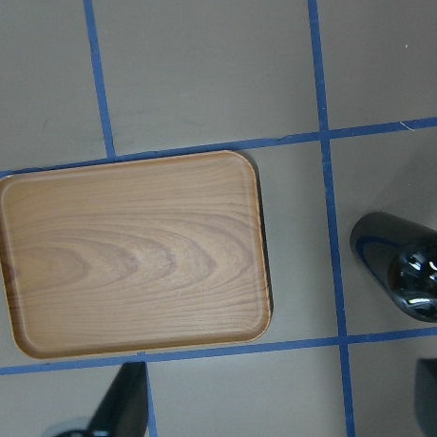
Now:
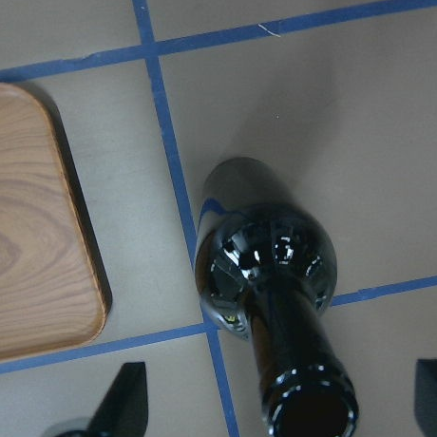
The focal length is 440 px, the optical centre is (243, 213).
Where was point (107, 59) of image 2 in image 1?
[296, 139]
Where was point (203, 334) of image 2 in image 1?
[336, 346]
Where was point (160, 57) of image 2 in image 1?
[330, 140]
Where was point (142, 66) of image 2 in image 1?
[317, 145]
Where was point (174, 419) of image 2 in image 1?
[305, 416]
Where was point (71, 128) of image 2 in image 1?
[265, 183]
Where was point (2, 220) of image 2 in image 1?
[208, 242]
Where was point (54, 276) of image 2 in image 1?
[235, 287]
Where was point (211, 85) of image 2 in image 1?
[363, 160]
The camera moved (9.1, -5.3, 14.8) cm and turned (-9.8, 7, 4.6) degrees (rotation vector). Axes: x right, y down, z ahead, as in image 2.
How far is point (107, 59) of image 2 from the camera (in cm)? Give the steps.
Match in image 1: (296, 139)
Lens distortion: small
Corrected for the turn = (296, 139) rotated by (9.8, -7, -4.6) degrees = (234, 57)
Disparity in x = 234 - 107 = 127 px
Pixels from centre = 234 - 243 = -9 px
Depth = (focal length × move right - pixels from centre × move ahead) / disparity = (440 × 9.1 - (-9) × 14.8) / 127 = (4004 - (-133.2)) / 127 = 4137.2 / 127 = 32.6 cm
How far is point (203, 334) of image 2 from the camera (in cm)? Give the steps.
Match in image 1: (336, 346)
Lens distortion: small
Corrected for the turn = (336, 346) rotated by (9.8, -7, -4.6) degrees = (286, 260)
Disparity in x = 286 - 203 = 83 px
Pixels from centre = 286 - 243 = 43 px
Depth = (focal length × move right - pixels from centre × move ahead) / disparity = (440 × 9.1 - 43 × 14.8) / 83 = (4004 - 636.4) / 83 = 3367.6 / 83 = 40.6 cm
